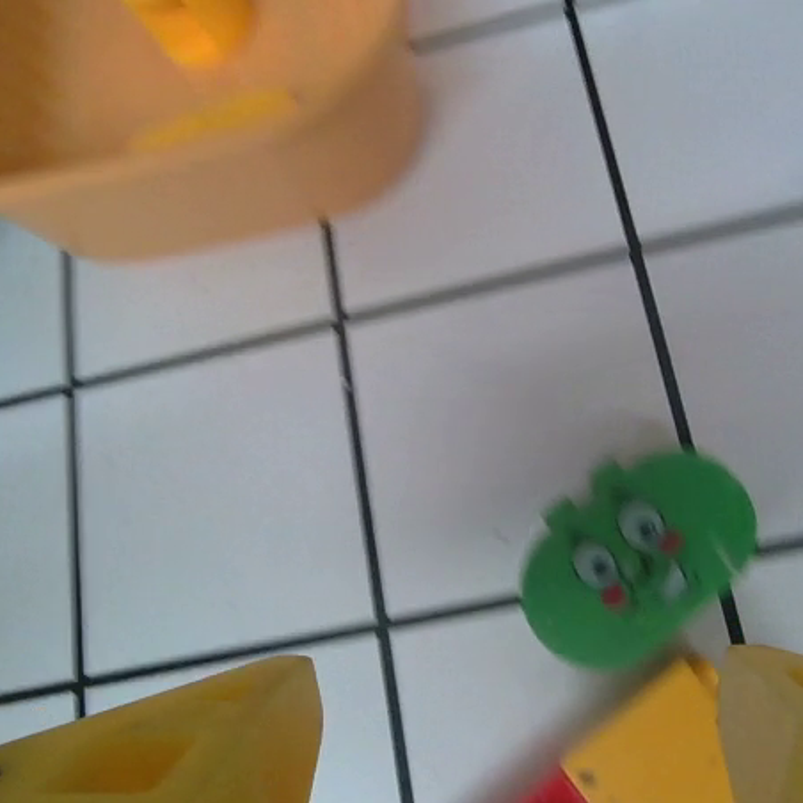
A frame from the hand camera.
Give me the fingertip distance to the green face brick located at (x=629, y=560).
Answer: 85 millimetres.
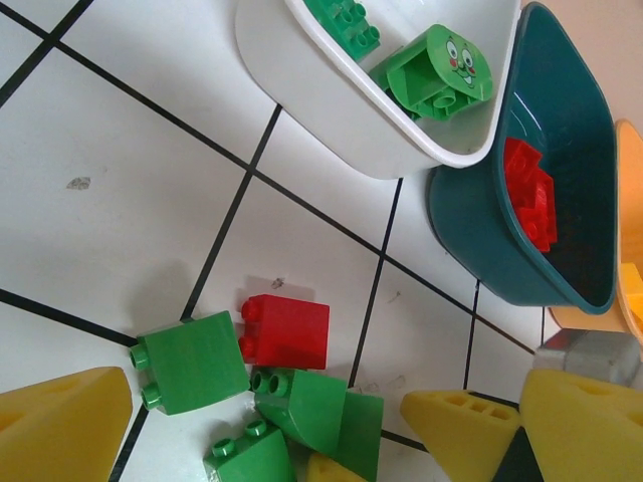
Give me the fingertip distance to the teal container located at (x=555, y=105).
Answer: 418 millimetres.
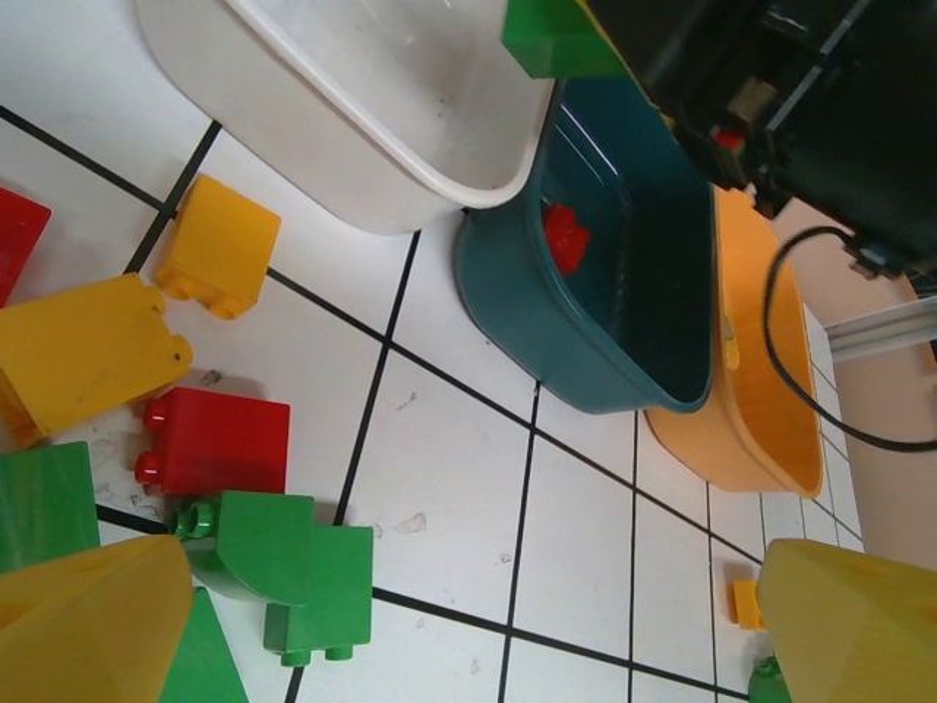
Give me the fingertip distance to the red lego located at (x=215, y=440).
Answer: 116 millimetres.
